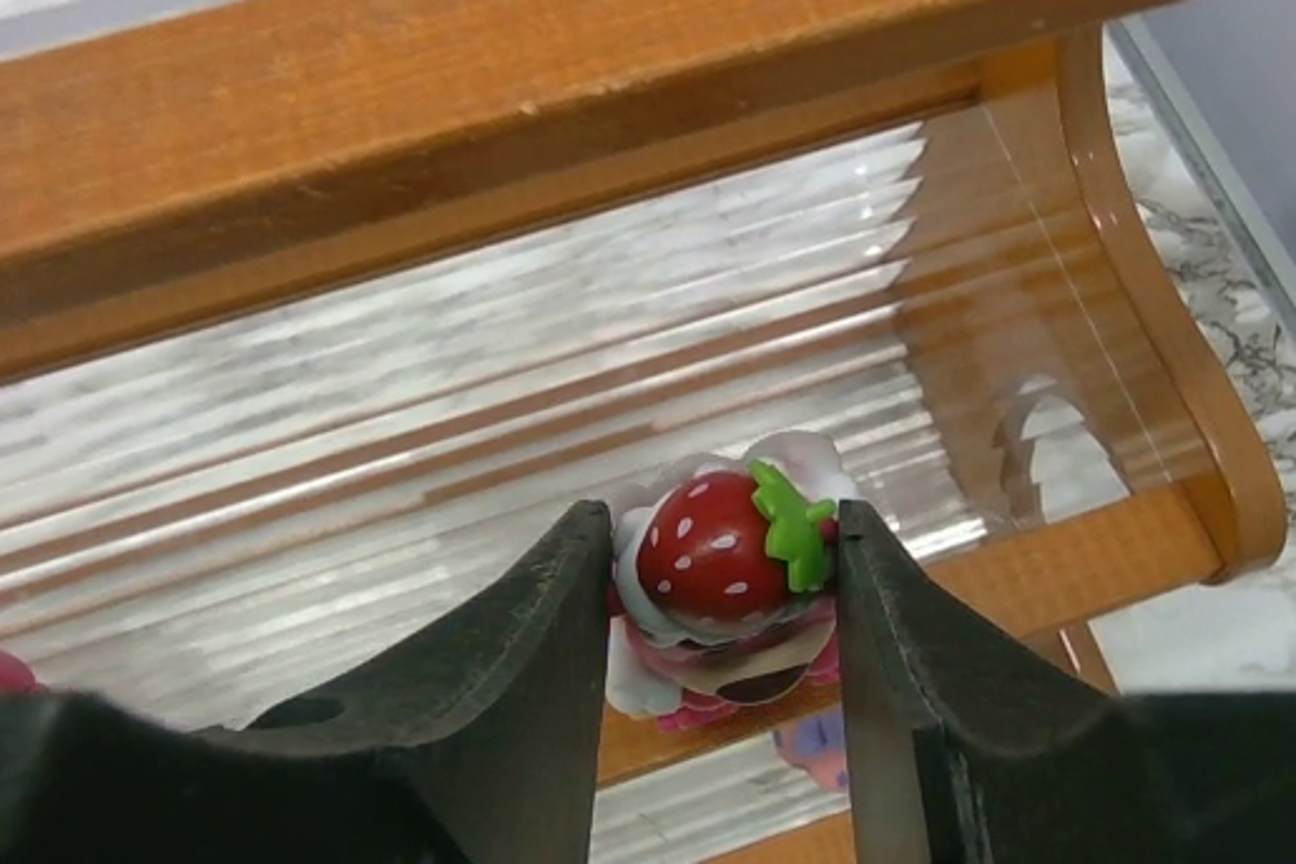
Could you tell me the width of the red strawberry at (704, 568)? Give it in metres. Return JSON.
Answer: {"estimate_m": 0.019}
